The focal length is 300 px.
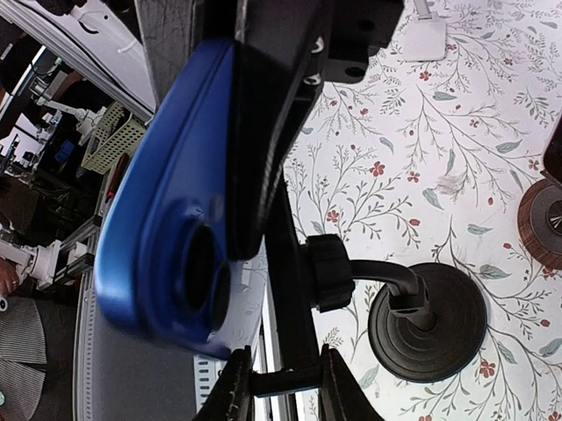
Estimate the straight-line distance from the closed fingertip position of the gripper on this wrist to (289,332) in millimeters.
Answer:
19

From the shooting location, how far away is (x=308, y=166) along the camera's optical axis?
0.40m

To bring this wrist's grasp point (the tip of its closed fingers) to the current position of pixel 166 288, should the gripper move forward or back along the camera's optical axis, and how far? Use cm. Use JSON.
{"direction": "back", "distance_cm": 5.5}

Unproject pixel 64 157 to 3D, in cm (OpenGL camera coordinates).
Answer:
(-229.2, 54.2, -255.4)

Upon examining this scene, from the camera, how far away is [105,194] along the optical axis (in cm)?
73.4

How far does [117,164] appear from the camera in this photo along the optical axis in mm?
753

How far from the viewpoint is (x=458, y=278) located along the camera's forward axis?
232 mm

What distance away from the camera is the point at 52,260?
0.75 metres

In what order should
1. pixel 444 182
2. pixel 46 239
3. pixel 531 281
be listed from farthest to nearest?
pixel 46 239
pixel 444 182
pixel 531 281

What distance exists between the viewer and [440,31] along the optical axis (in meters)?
0.37

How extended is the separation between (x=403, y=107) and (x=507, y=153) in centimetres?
14.9

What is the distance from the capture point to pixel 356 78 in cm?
11.0

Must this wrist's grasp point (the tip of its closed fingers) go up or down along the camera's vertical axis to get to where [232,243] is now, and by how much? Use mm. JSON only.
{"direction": "up", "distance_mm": 44}

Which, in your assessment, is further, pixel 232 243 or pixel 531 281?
pixel 531 281

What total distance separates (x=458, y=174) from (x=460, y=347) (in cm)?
17.7

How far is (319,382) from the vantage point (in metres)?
0.07

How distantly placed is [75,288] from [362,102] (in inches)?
36.16

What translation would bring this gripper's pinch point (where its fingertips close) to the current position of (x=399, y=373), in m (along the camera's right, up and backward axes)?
(0.104, -0.095, -0.133)

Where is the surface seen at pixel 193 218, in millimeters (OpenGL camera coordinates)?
(-15, -2, -48)

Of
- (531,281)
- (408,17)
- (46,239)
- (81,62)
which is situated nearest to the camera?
(531,281)

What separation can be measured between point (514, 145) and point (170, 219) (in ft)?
1.16

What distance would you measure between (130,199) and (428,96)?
398mm

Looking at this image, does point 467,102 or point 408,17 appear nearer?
point 467,102

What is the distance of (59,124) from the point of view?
2.58 meters

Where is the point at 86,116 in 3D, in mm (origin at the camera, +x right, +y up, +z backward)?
(-844, 400, -1062)

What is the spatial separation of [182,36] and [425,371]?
0.28 m
